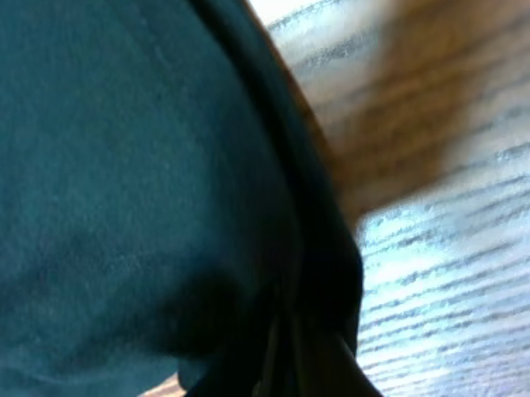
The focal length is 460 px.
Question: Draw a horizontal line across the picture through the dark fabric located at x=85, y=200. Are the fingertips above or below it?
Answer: below

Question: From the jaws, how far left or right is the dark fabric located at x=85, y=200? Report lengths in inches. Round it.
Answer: 2 inches left

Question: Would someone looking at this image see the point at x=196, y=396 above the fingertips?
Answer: no

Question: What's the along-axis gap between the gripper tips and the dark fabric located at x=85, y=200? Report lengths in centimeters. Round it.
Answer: 2 centimeters

